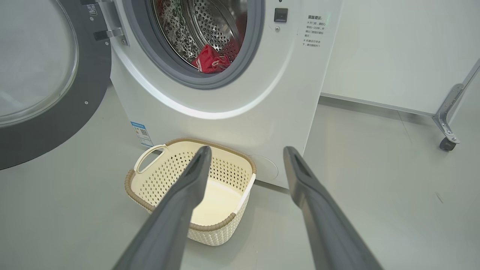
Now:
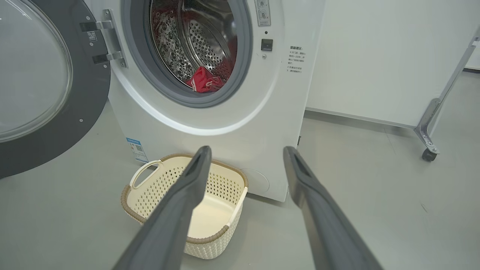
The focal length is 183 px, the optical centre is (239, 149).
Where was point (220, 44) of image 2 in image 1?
[228, 22]
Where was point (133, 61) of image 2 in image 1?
[135, 39]
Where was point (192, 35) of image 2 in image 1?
[197, 12]
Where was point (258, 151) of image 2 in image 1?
[268, 136]
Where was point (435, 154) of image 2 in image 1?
[454, 144]
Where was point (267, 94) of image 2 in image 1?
[280, 72]
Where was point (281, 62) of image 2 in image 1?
[297, 35]
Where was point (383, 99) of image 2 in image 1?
[401, 83]
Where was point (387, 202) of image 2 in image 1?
[401, 192]
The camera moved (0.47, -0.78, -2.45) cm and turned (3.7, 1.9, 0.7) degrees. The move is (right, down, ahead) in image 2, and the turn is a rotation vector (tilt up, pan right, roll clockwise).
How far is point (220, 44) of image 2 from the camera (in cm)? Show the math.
Same point in image 1: (228, 22)
Lens distortion: small
Without the rotation = (228, 22) rotated by (-3.7, -1.9, -0.7) degrees = (221, 39)
Disparity in y = 39 - 44 = -5 px, too small to triangulate
Depth ~ 66.8 cm
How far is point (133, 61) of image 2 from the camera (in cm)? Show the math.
Same point in image 1: (135, 39)
Lens distortion: small
Without the rotation = (135, 39) rotated by (-3.7, -1.9, -0.7) degrees = (129, 54)
Disparity in y = 54 - 61 = -7 px, too small to triangulate
Depth ~ 45.8 cm
